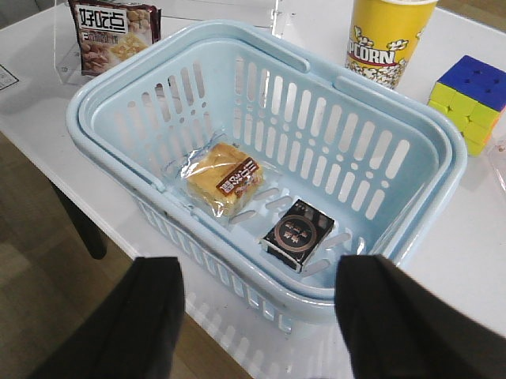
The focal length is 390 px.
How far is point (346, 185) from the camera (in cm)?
46.1
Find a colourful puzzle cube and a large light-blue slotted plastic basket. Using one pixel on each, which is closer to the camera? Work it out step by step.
Colourful puzzle cube: pixel (468, 94), depth ≈ 51.2 cm
Large light-blue slotted plastic basket: pixel (356, 149), depth ≈ 41.9 cm
Compare the depths: 41.9 < 51.2
Closer: large light-blue slotted plastic basket
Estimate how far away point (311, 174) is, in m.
0.489
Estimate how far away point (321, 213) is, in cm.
46.7
